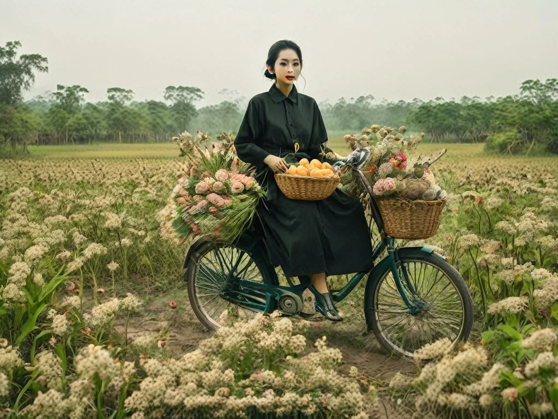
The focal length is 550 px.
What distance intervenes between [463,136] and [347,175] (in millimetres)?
13993

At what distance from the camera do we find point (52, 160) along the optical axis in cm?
1405

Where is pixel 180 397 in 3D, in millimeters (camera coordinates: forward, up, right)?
(2448, -842, -441)

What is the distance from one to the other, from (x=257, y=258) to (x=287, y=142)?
0.83m

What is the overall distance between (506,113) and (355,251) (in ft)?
40.1

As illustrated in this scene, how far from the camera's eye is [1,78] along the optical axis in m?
16.8

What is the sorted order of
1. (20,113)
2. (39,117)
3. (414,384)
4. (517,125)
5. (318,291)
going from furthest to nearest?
(39,117)
(20,113)
(517,125)
(318,291)
(414,384)

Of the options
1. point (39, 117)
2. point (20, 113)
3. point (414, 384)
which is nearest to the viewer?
point (414, 384)

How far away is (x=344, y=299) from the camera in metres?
4.76

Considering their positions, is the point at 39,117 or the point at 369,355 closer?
the point at 369,355

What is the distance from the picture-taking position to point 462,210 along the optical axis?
643 centimetres

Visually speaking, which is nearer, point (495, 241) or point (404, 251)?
point (404, 251)

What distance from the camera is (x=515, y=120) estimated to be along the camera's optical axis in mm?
13748

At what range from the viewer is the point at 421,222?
3.11 metres

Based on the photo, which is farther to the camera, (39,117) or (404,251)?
(39,117)

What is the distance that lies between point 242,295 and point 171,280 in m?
1.66

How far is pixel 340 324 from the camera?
4.24 m

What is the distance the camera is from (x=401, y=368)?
342cm

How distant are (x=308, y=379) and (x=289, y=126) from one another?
1685 millimetres

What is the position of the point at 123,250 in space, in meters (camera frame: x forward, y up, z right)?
(5.36, -0.41, -1.53)

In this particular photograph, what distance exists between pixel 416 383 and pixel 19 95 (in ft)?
59.4

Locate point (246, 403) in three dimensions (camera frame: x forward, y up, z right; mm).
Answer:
(2427, -859, -144)

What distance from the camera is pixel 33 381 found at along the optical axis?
9.07 feet
